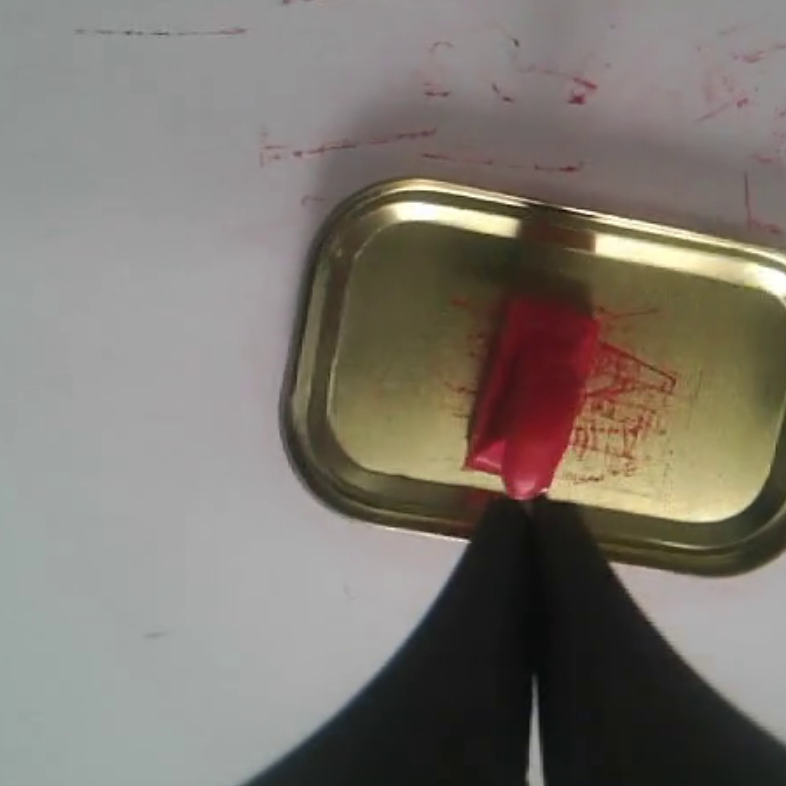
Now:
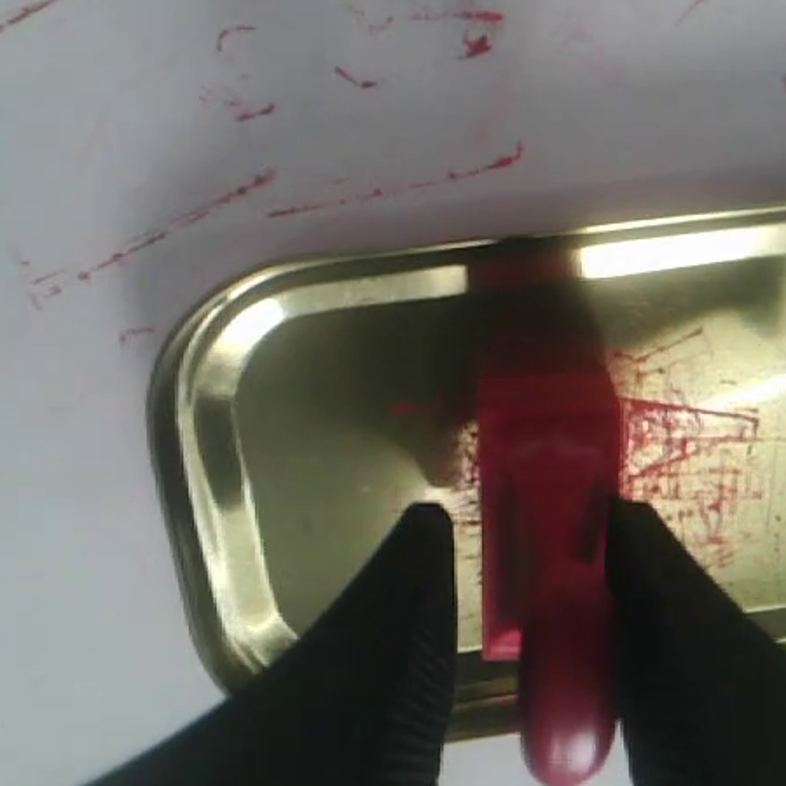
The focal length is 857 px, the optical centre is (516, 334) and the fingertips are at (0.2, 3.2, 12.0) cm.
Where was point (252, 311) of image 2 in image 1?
[390, 208]
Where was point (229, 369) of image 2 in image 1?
[361, 239]
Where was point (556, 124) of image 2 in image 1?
[606, 156]
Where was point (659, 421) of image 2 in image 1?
[614, 362]
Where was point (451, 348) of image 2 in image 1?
[500, 273]
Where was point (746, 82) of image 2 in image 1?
[722, 169]
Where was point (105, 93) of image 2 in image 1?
[356, 53]
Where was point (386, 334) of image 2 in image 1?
[463, 250]
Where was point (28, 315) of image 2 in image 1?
[253, 166]
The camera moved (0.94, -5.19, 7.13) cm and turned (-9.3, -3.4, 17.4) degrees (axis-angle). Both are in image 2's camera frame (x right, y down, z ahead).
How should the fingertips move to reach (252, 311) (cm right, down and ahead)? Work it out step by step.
In image 1: (390, 208)
Lens distortion: small
Without the rotation = (390, 208) rotated by (9.3, 3.4, -17.4) degrees = (384, 103)
Parallax in y = 103 - 311 = -208 px
Pixels from centre = 103 - 334 = -231 px
Depth = (focal length * move down - pixels from centre * move ahead) / parallax = (857 * (-5.19) - (-231) * 7.13) / (-208) = (-4447.83 - (-1647.03)) / (-208) = -2800.8 / (-208) = 13.5 cm
Right of the camera = (x - centre x) * depth / focal length = (252 - 516) * 13.5 / 857 = -4.2 cm
Down from the camera = (y - centre y) * depth / focal length = (311 - 334) * 13.5 / 857 = -0.4 cm
From the fingertips = (right, down, depth) - fingertips = (-4.2, -0.4, 13.5) - (0.2, 3.2, 12.0) = (-4.4, -3.6, 1.5) cm
Would the fingertips close on that exact spot? no
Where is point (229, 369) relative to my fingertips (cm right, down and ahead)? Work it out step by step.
In image 1: (361, 239)
Lens distortion: small
Without the rotation = (361, 239) rotated by (9.3, 3.4, -17.4) degrees = (366, 143)
Parallax in y = 143 - 369 = -226 px
Pixels from centre = 143 - 334 = -191 px
Depth = (focal length * move down - pixels from centre * move ahead) / parallax = (857 * (-5.19) - (-191) * 7.13) / (-226) = (-4447.83 - (-1361.83)) / (-226) = -3086 / (-226) = 13.7 cm
Right of the camera = (x - centre x) * depth / focal length = (229 - 516) * 13.7 / 857 = -4.6 cm
Down from the camera = (y - centre y) * depth / focal length = (369 - 334) * 13.7 / 857 = 0.6 cm
From the fingertips = (right, down, depth) - fingertips = (-4.6, 0.6, 13.7) - (0.2, 3.2, 12.0) = (-4.8, -2.6, 1.7) cm
Would the fingertips close on that exact spot? no
